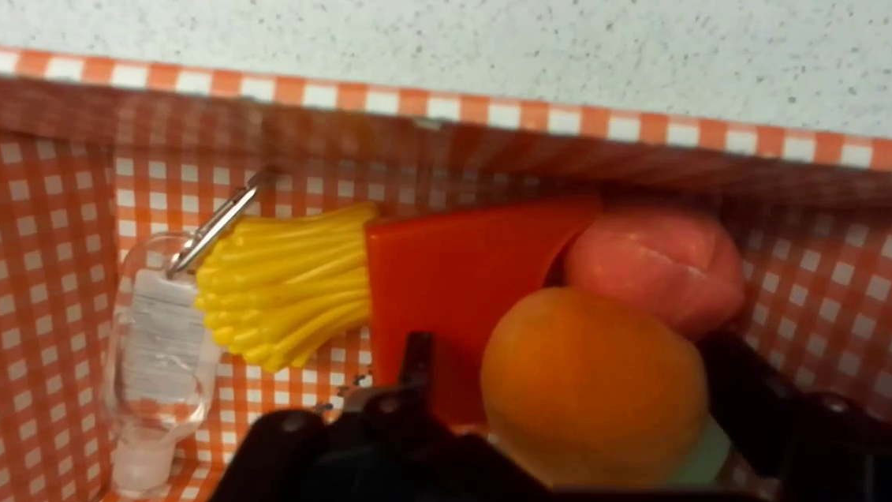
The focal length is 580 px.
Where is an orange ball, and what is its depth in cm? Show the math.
Location: (594, 386)
Opposite edges: (480, 387), (707, 387)
Apparent span = 707 − 480 = 227 px
Actual span ≈ 5.6 cm
Depth = focal length × actual span ÷ apparent span = 580 × 5.6 ÷ 227 = 14.3 cm
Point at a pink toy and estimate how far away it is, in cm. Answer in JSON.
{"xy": [656, 264], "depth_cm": 15.5}
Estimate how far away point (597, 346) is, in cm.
13.7
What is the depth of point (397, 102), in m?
0.10
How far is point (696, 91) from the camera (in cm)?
19.4
